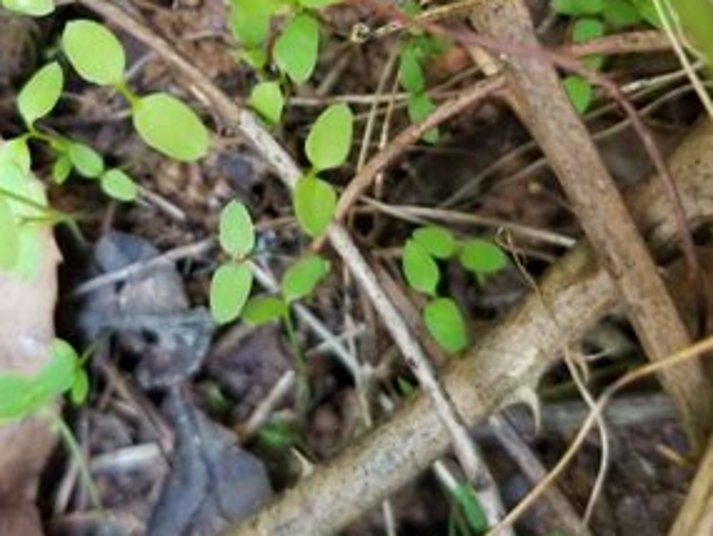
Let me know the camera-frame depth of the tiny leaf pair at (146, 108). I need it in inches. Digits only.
8.3
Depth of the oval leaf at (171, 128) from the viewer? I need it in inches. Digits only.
8.3
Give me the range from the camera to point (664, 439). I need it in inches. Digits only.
8.7
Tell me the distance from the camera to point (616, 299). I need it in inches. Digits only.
7.9
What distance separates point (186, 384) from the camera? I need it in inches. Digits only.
9.2
